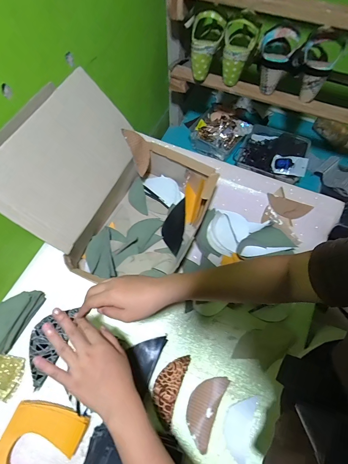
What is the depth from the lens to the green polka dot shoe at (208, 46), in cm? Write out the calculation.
Opposite edges: (213, 10), (195, 81)
True size across the view ≈ 18.8 cm
Size in pixels = √((213 − 195)² + (81 − 10)²) = 73 px
Focal length ≈ 270 px
Depth = focal length × true size / size in pixels = 270 × 18.8 / 73 = 69.5 cm
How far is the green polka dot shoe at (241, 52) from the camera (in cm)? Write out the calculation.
Opposite edges: (245, 18), (228, 87)
True size across the view ≈ 17.4 cm
Size in pixels = √((245 − 228)² + (87 − 18)²) = 71 px
Depth = focal length × true size / size in pixels = 270 × 17.4 / 71 = 66.2 cm
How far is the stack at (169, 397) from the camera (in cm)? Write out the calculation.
Opposite edges: (189, 355), (166, 429)
True size across the view ≈ 14.3 cm
Size in pixels = √((189 − 166)² + (429 − 355)²) = 77 px
Depth = focal length × true size / size in pixels = 270 × 14.3 / 77 = 50.1 cm
